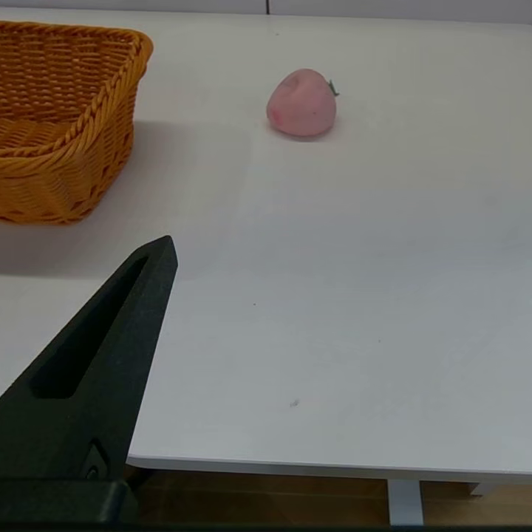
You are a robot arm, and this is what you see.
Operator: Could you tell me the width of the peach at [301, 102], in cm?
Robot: Close to 6 cm.
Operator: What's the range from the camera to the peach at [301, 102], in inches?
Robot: Roughly 16 in from the viewpoint.
